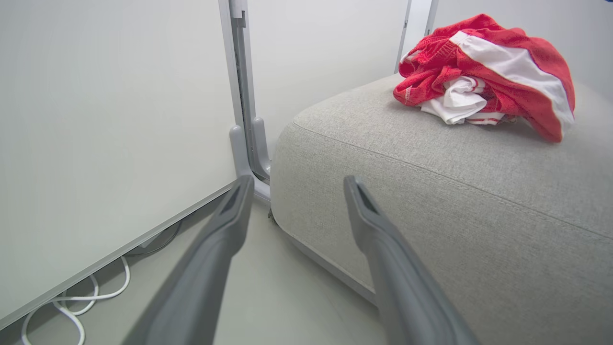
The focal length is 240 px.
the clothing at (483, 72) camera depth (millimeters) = 284
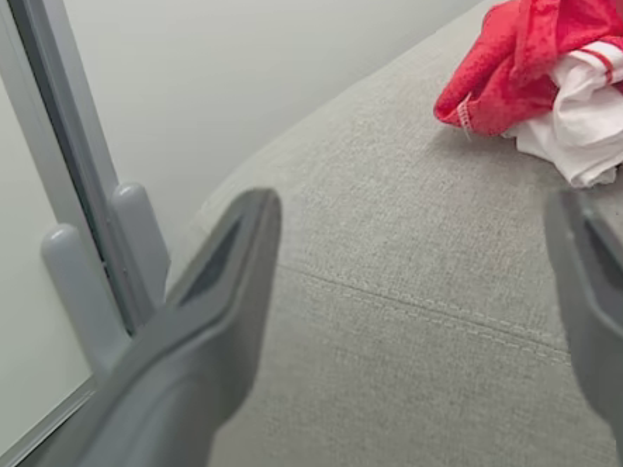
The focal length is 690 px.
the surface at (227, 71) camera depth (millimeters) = 806
